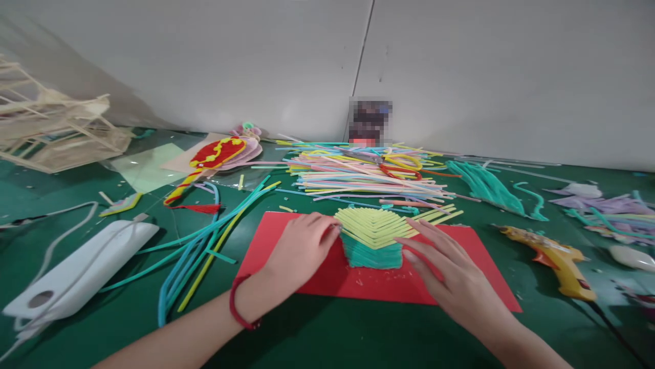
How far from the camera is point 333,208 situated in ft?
1.050

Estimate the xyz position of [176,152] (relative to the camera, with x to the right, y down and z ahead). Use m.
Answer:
(-0.408, -0.117, 0.439)

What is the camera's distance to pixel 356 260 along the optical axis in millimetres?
245

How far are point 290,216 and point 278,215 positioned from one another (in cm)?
2.4

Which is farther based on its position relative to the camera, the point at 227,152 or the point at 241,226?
the point at 227,152

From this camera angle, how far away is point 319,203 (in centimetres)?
33.1

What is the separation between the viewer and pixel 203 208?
31.5cm

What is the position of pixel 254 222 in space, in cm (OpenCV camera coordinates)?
(-12.7, 9.3, 29.2)

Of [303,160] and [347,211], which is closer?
[347,211]

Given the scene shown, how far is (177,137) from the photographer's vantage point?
0.492 m

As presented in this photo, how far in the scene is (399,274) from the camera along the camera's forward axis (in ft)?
0.779

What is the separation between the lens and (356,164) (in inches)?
14.65

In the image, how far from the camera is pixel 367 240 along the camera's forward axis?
0.265 meters

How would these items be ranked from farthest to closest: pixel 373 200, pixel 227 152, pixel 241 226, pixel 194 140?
1. pixel 194 140
2. pixel 227 152
3. pixel 373 200
4. pixel 241 226

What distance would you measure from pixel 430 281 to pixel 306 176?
29.3 cm

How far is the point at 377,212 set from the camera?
30.6cm

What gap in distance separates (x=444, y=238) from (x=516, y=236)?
0.217 meters

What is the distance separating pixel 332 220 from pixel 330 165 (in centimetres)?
17.9

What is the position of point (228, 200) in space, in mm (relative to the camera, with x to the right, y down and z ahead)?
(-202, 45, 334)

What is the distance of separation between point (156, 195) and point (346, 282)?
43.2 cm

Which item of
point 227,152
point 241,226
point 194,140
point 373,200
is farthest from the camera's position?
point 194,140

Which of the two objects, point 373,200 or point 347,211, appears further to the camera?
point 373,200

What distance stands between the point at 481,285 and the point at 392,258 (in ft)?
0.346
